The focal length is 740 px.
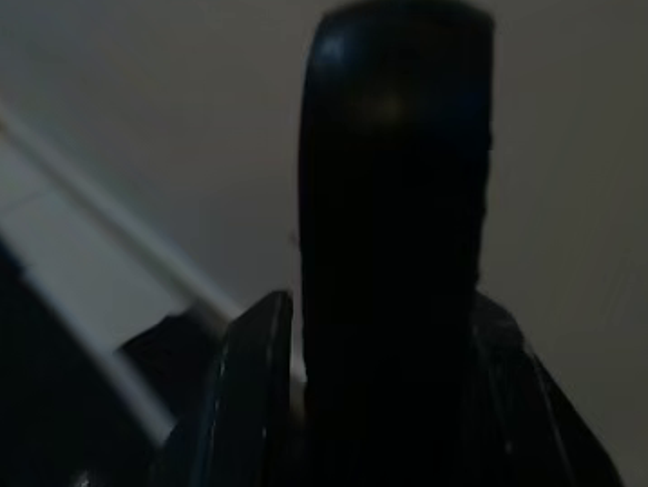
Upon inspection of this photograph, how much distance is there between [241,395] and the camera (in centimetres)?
7.5

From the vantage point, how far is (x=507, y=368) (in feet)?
0.267

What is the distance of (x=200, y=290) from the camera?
115.2 cm

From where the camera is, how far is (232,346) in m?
0.086

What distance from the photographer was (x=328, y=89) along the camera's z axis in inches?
2.45

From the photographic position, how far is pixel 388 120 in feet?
0.198

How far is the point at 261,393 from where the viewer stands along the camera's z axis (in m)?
0.075

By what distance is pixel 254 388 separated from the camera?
2.98 inches

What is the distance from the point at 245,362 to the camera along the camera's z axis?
0.263ft
